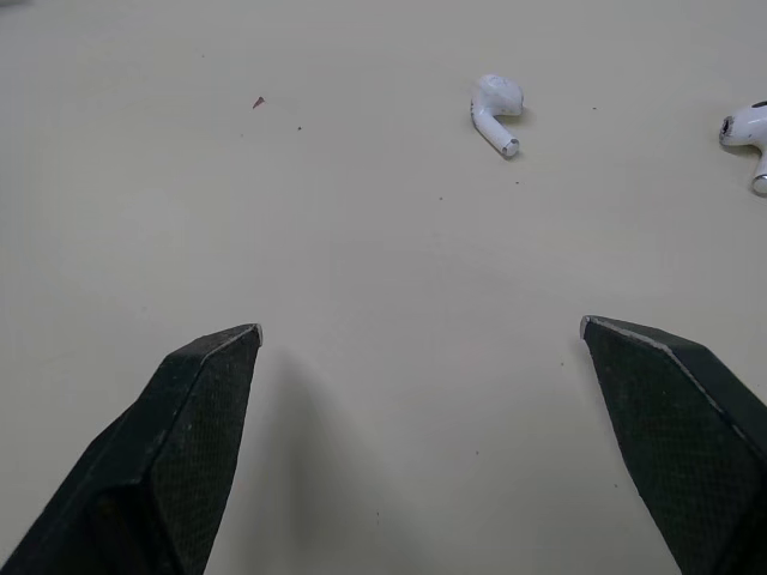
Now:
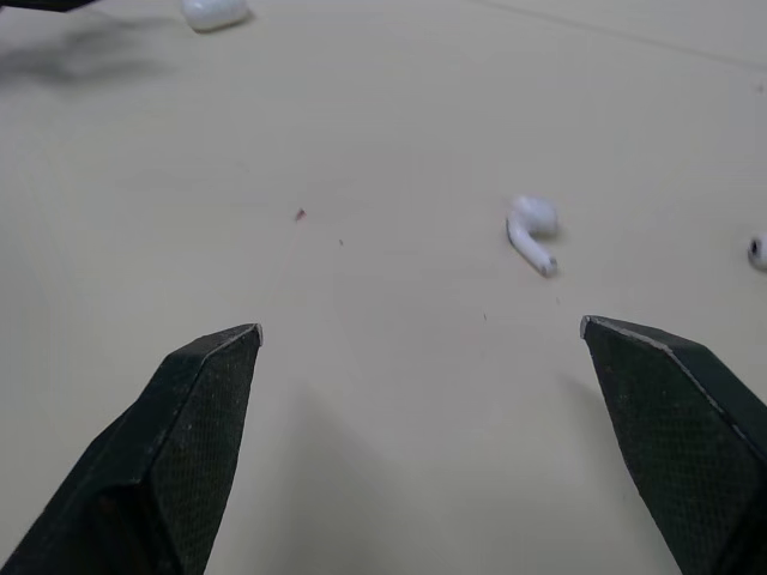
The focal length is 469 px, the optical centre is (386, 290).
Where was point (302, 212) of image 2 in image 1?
[261, 100]
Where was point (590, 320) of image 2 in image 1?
on the gripper
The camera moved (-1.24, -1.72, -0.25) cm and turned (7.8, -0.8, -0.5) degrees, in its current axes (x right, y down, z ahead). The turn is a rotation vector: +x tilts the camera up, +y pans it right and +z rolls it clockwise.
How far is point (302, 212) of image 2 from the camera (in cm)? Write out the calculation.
Match in image 1: (261, 100)
Lens distortion: small
Corrected for the turn = (261, 100) rotated by (-7.8, 0.8, 0.5) degrees = (275, 170)
Parallax in y = 170 - 212 = -42 px
Pixels from centre = 170 - 290 = -120 px
Depth = (focal length · move down - pixels from centre · move ahead) / parallax = (469 · (-1.72) - (-120) · (-0.25)) / (-42) = (-806.68 - 30) / (-42) = -836.68 / (-42) = 19.9 cm
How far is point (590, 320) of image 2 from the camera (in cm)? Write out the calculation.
Match in image 1: it moves with the camera, so can't triangulate
Estimated depth ≈ 10.2 cm
